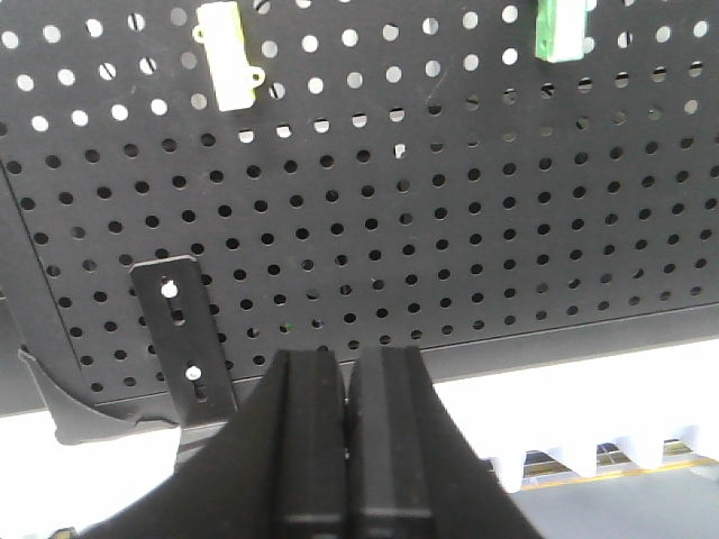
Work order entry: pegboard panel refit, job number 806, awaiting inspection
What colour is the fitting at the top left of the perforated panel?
Pale yellow
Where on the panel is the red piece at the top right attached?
It's green, not red, and is at the panel's top edge.
Estimate the camera's range to the pale yellow fitting near [227, 55].
20.1 cm.
i need the depth for the green fitting near [562, 29]
20.5 cm.
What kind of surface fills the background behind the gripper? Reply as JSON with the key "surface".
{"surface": "dark panel with rows of round holes"}
Say the depth of the dark pegboard near [448, 225].
25.1 cm.
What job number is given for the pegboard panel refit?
806
